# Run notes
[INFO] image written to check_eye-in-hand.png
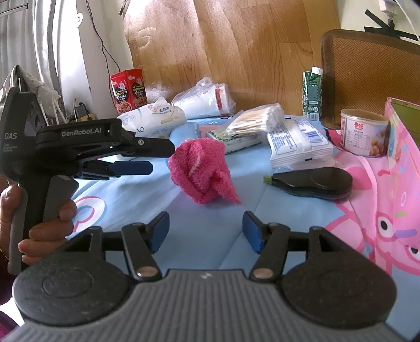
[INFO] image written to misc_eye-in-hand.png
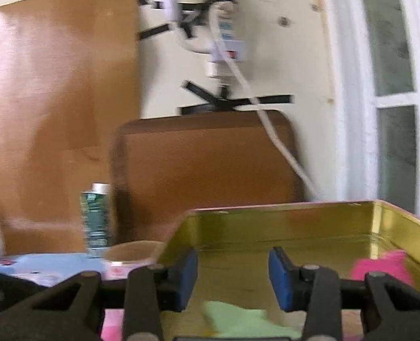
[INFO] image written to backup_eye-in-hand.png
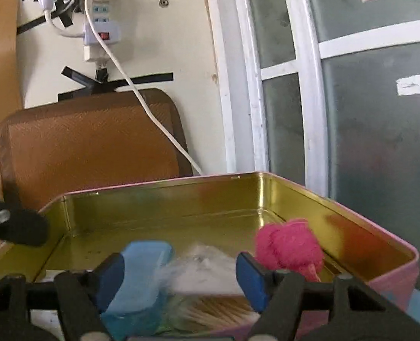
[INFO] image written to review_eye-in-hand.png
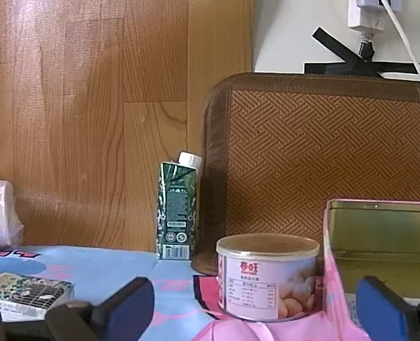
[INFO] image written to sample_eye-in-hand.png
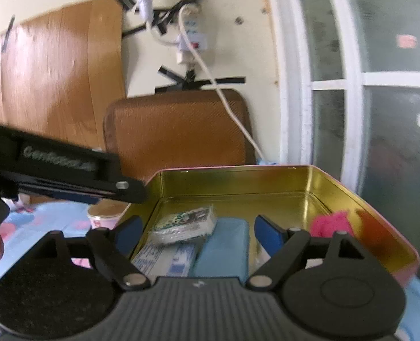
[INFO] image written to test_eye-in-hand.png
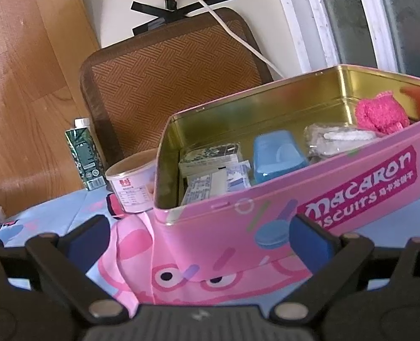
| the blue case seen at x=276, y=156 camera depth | 294 mm. |
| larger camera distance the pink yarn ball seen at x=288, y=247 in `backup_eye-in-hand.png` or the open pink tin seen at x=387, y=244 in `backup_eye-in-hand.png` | The pink yarn ball. |
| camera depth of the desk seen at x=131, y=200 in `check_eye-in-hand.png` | 227 mm. |
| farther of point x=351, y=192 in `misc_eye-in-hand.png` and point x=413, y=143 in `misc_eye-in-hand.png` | Point x=351, y=192 in `misc_eye-in-hand.png`. |
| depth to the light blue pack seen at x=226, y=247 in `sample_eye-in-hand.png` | 211 mm. |
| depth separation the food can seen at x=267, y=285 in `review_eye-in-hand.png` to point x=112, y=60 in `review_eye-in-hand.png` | 257 mm. |
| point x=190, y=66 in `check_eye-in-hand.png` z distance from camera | 595 mm. |
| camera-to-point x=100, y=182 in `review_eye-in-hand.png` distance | 589 mm. |
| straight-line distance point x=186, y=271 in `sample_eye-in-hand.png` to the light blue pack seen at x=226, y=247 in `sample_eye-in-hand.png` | 48 mm. |
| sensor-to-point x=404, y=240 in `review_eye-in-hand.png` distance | 422 mm. |
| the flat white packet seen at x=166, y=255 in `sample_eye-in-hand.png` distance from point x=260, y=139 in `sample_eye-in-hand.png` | 439 mm. |
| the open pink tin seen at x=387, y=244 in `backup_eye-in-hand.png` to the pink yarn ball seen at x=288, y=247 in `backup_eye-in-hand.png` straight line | 86 mm. |
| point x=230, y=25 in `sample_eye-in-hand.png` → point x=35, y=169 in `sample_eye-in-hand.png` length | 585 mm. |
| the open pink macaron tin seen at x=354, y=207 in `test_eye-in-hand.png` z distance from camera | 220 mm. |
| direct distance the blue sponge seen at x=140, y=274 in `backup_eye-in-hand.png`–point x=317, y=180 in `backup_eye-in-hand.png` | 284 mm. |
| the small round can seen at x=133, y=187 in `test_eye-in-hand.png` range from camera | 370 mm. |
